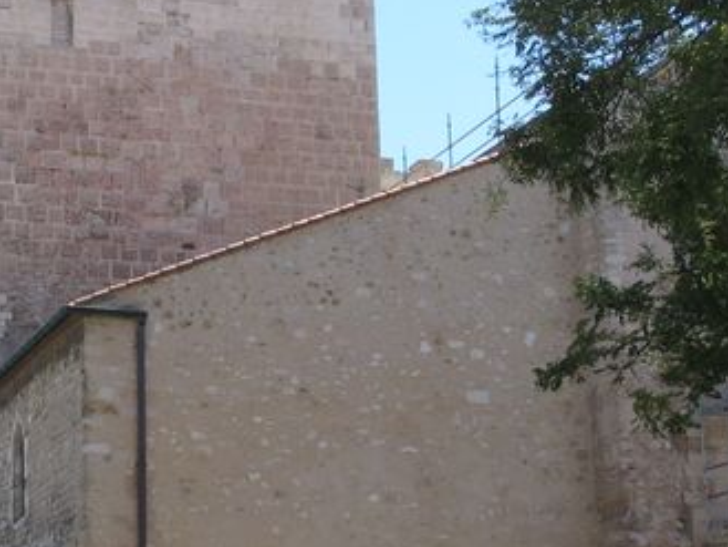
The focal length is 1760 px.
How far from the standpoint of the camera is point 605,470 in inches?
1073

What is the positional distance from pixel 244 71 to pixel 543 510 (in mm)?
13374

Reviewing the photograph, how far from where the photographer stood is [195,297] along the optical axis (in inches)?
1028

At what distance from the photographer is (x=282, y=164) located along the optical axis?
36.7m

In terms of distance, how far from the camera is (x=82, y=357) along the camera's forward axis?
83.3 ft

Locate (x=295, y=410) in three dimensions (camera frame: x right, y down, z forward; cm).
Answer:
(-102, 203, 2607)

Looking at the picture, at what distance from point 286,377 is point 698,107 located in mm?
15795

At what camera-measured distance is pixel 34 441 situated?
92.9 feet

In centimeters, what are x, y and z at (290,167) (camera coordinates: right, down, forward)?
(-154, -221, 3678)

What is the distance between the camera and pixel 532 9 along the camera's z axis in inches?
480

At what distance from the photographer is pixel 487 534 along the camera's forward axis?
87.2ft

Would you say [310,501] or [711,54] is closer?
[711,54]

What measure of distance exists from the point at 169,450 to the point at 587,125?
14210 millimetres

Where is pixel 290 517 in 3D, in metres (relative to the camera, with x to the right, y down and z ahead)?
(-1.07, 3.54, 25.62)

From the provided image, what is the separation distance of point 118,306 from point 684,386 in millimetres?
13597

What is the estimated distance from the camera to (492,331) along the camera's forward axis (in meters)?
27.4

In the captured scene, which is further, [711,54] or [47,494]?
[47,494]

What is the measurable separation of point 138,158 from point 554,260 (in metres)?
10.6

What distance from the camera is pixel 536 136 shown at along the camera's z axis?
12.7m

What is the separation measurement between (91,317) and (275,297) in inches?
111
